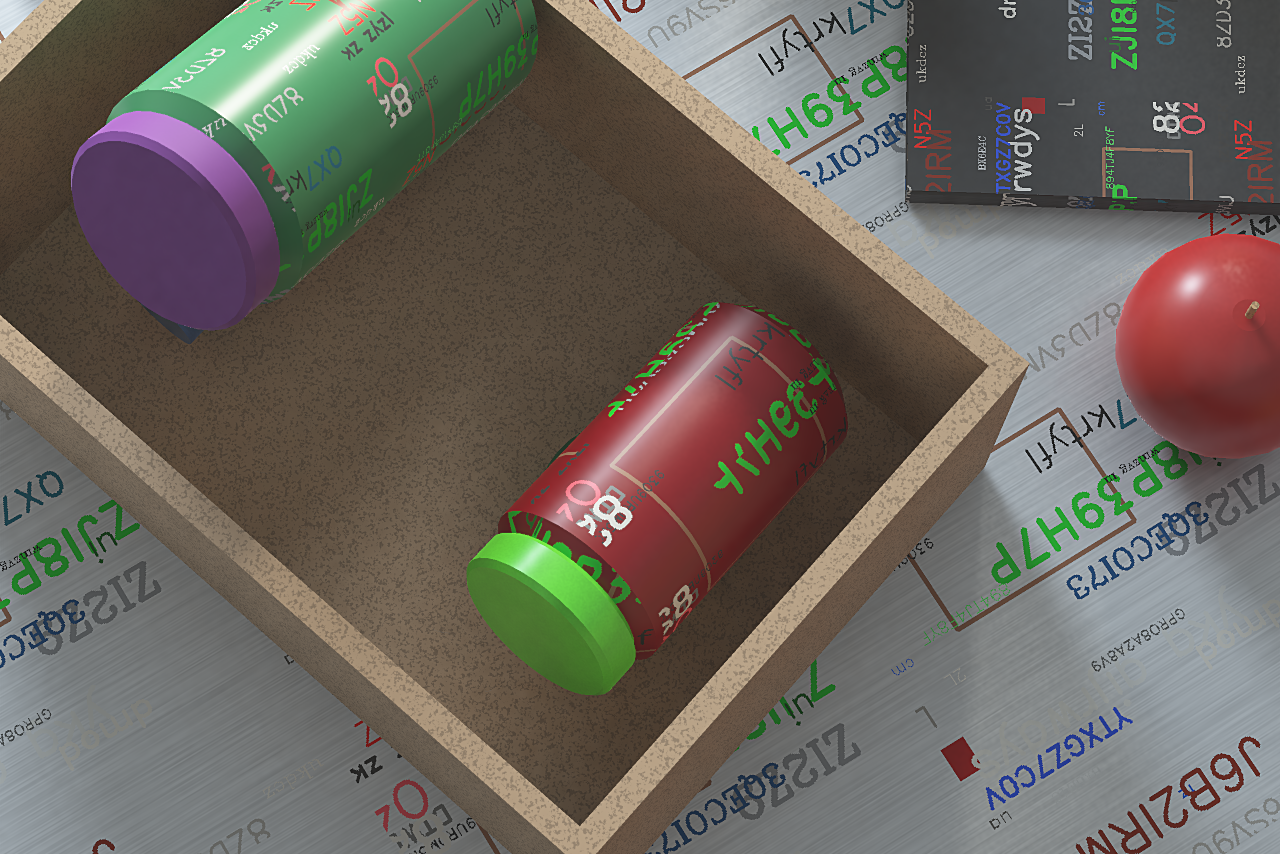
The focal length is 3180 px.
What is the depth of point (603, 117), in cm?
102.5
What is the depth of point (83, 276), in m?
1.071
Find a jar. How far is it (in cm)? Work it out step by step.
Location: (285, 142)
Edge pixels: (219, 23), (382, 207)
Span in the image = √((382 − 219)² + (207 − 23)²) = 246 px
Real span ≈ 7.1 cm
Depth = focal length × real span / span in the image = 3180 × 7.1 / 246 = 91.8 cm
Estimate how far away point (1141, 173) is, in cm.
107.6
